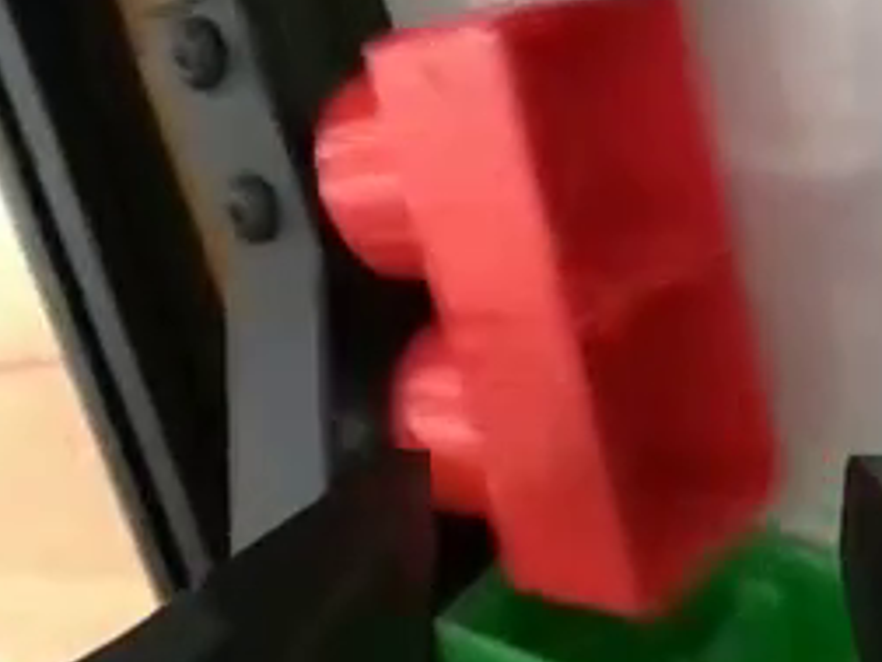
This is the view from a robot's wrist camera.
(1) Depth to the red block, please.
Options: 117 mm | 58 mm | 235 mm | 29 mm
Solution: 117 mm
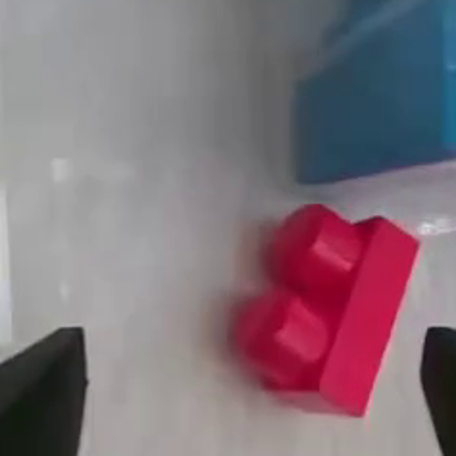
(2) Depth to the small red block, please.
Options: 309 mm | 499 mm | 191 mm | 806 mm
Solution: 191 mm
